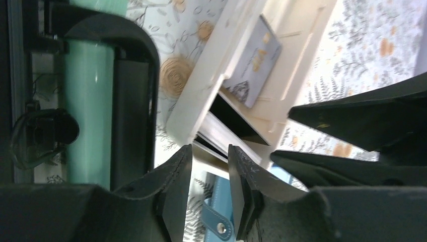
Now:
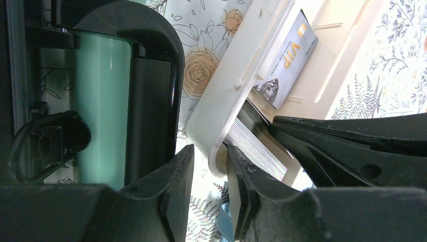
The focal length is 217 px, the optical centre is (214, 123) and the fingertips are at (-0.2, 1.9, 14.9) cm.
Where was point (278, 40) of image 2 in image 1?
[242, 45]
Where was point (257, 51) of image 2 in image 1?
[225, 55]
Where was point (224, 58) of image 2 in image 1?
[198, 63]
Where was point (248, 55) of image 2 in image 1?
[218, 58]
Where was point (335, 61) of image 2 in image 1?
[296, 63]
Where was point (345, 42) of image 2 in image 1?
[304, 47]
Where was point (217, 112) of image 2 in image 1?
[192, 109]
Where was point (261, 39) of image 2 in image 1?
[227, 44]
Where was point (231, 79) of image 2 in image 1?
[204, 80]
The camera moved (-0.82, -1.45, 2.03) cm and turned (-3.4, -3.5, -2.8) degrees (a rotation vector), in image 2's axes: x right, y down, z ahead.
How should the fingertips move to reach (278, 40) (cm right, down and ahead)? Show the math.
Same point in image 1: (242, 45)
Lens distortion: small, but the point shifts too little to triangulate reliably
Depth ≈ 13.9 cm
Right of the camera = (x - centre x) · depth / focal length = (278 - 214) · 13.9 / 217 = 4.1 cm
Down from the camera = (y - centre y) · depth / focal length = (40 - 123) · 13.9 / 217 = -5.3 cm
From the fingertips = (right, down, depth) - fingertips = (4.1, -5.3, 13.9) - (-0.2, 1.9, 14.9) = (4.3, -7.2, -1.0) cm
Between the fingers? no
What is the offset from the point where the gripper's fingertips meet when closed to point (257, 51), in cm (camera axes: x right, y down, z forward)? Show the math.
Same point in image 1: (225, 55)
Lens distortion: small
With the camera's turn undone = (225, 55) rotated by (3.4, 3.5, 2.8) degrees = (242, 41)
Parallax in x = 242 - 257 = -15 px
Pixels from centre = 242 - 214 = 28 px
Depth = (focal length · move right - pixels from centre · move ahead) / parallax = (217 · (-0.82) - 28 · 2.03) / (-15) = (-177.94 - 56.84) / (-15) = -234.78 / (-15) = 15.7 cm
Right of the camera = (x - centre x) · depth / focal length = (257 - 214) · 15.7 / 217 = 3.1 cm
Down from the camera = (y - centre y) · depth / focal length = (51 - 123) · 15.7 / 217 = -5.2 cm
From the fingertips = (right, down, depth) - fingertips = (3.1, -5.2, 15.7) - (-0.2, 1.9, 14.9) = (3.3, -7.1, 0.8) cm
Between the fingers? no
